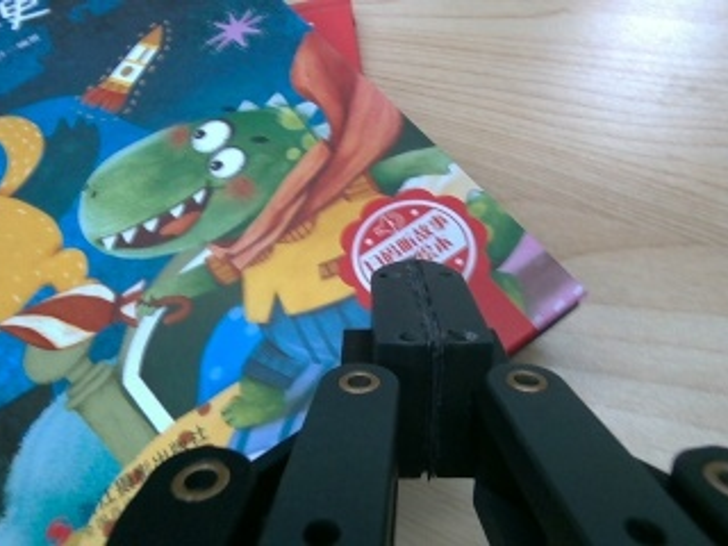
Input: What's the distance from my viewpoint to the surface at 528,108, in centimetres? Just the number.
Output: 17.6
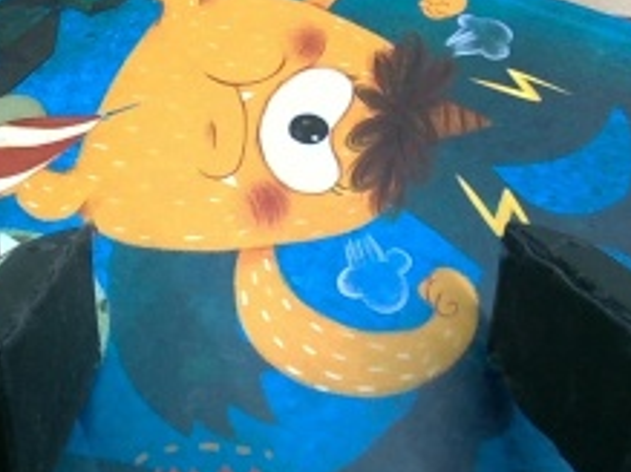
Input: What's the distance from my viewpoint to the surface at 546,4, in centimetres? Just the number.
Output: 16.2
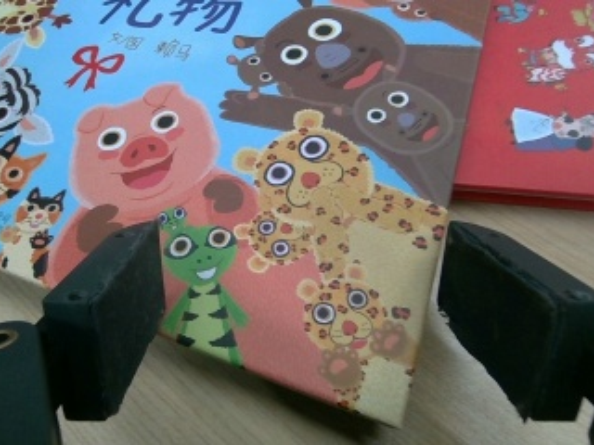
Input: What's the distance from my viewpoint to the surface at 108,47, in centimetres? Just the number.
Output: 14.9
